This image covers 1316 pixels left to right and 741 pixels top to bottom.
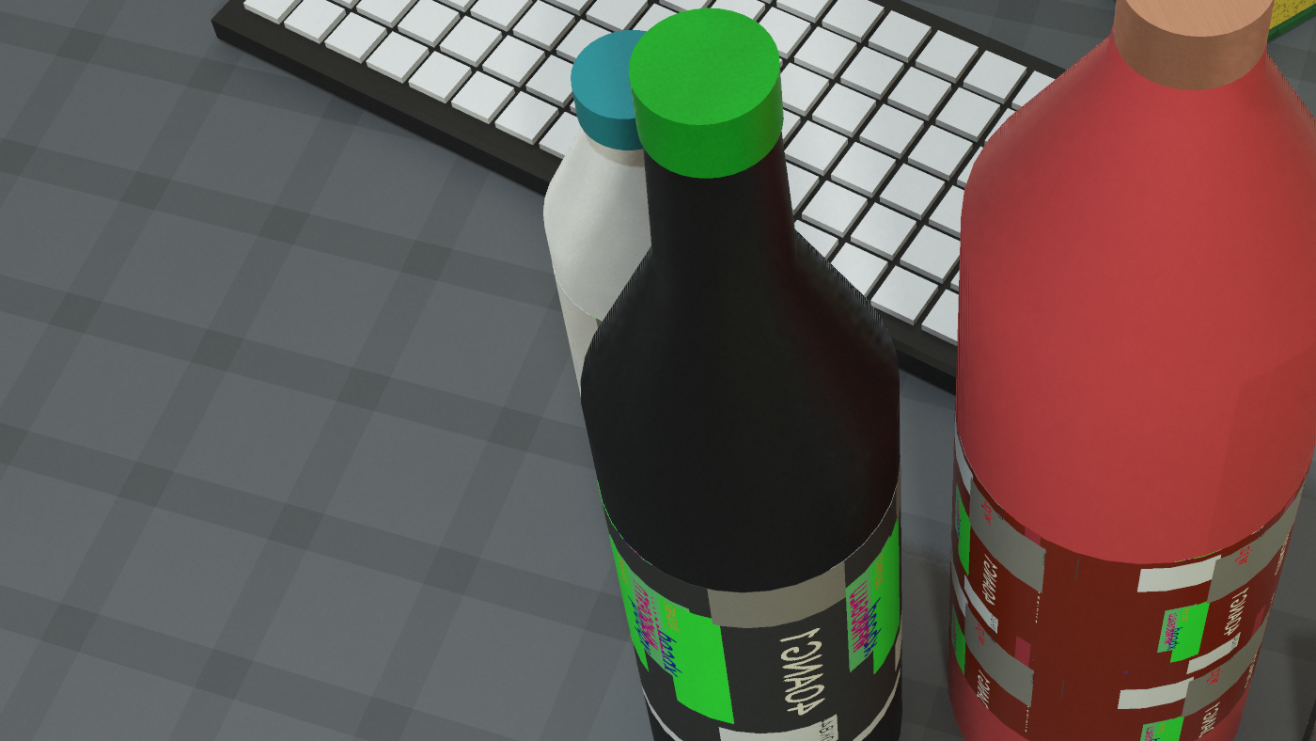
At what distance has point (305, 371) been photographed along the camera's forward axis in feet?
2.655

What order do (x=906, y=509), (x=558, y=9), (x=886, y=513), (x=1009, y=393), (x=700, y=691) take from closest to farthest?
(x=1009, y=393) < (x=886, y=513) < (x=700, y=691) < (x=906, y=509) < (x=558, y=9)

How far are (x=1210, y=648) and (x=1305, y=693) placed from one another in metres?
0.113

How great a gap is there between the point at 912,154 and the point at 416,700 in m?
0.249

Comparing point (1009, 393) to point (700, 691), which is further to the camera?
point (700, 691)

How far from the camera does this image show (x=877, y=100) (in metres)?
0.833

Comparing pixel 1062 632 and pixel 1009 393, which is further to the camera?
pixel 1062 632

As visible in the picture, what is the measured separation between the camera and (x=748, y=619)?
0.592 metres

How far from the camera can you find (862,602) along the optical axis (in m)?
0.609

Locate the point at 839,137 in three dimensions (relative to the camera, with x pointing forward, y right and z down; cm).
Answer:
(82.2, 6.2, -8.0)

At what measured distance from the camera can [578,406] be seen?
792 millimetres

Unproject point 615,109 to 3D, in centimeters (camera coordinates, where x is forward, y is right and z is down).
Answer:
(61.8, -1.1, -6.7)

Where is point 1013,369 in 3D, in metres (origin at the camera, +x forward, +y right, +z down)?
(0.528, 0.078, 0.000)

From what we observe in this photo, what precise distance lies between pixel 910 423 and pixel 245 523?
8.58 inches

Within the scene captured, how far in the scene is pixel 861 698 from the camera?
0.653 meters

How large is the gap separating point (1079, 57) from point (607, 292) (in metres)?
0.269

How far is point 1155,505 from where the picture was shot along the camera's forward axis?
21.50 inches

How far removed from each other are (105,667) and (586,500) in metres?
0.160

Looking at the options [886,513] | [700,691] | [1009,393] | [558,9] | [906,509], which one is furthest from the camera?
[558,9]

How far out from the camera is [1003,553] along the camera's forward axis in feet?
1.962

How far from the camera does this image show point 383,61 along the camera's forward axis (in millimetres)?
859

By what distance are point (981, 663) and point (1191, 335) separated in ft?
0.607

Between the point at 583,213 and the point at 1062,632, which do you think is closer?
the point at 1062,632
